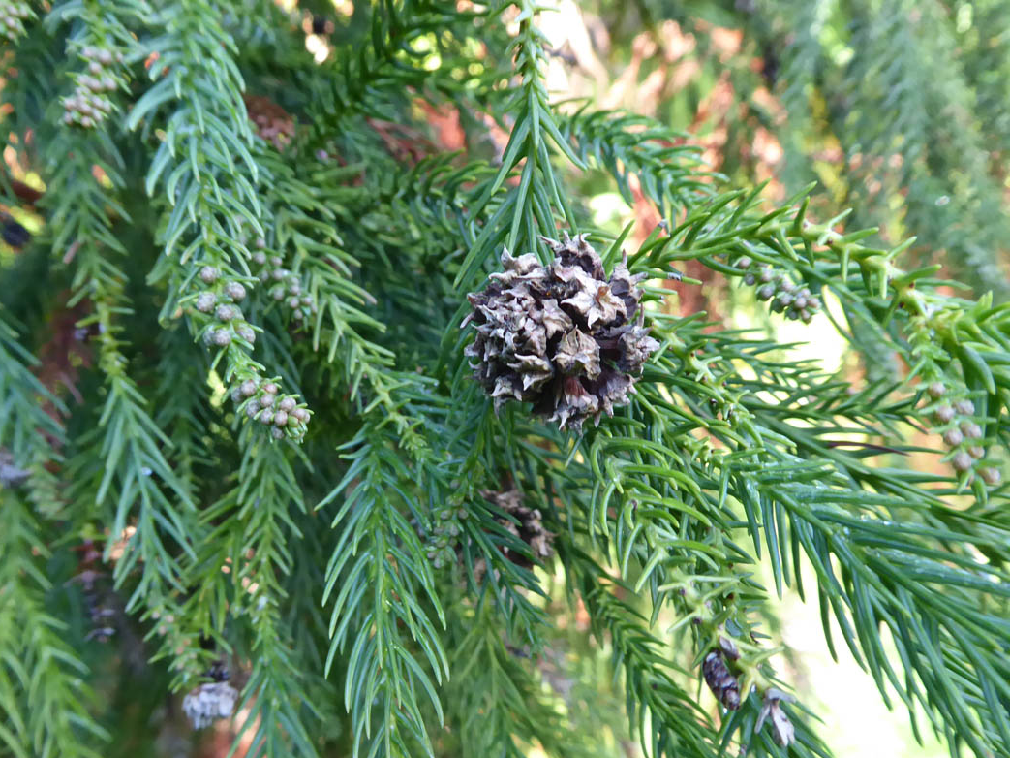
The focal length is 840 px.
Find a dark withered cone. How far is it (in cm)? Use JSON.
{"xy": [561, 333], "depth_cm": 9.2}
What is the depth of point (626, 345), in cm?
9.4
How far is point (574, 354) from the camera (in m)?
0.091
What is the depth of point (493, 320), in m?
0.092
